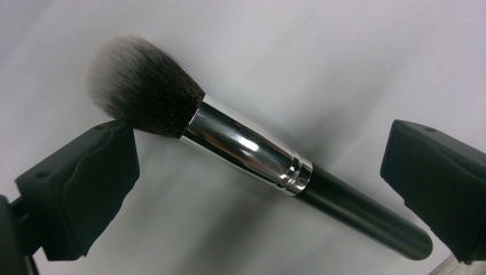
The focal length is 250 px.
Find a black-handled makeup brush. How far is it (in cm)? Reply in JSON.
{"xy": [142, 88], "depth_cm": 7.7}
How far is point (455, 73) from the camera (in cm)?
11.2
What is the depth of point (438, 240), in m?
0.13
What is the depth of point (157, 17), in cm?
9.2
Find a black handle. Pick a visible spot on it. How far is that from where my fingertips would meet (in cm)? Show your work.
Where the fingertips would meet: pixel (254, 126), depth ~ 10.8 cm
Black handle: pixel (328, 194), depth ~ 10.2 cm
Ahead = object depth - fingertip depth = 10.2 - 10.8 = -0.6 cm
Right of the fingertips ~ 3.0 cm
Down from the fingertips ~ 2.8 cm
Distance = sqrt(ahead**2 + right**2 + down**2) = sqrt((-0.6)**2 + 3.0**2 + 2.8**2) = 4.1 cm
